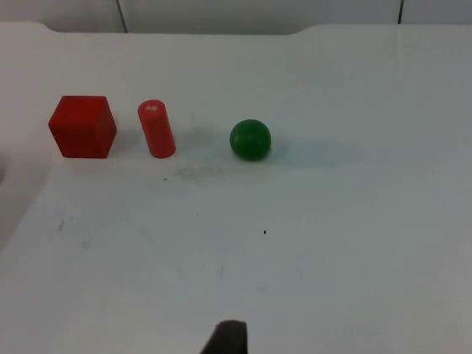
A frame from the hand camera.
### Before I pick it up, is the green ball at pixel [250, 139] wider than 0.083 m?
No

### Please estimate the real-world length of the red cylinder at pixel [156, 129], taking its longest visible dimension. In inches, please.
2.6 in

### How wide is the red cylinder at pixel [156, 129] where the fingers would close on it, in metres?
0.028 m

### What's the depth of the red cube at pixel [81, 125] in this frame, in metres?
0.541 m

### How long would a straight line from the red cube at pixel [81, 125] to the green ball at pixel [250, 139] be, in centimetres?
17.7 cm

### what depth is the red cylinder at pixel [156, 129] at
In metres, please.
0.541 m

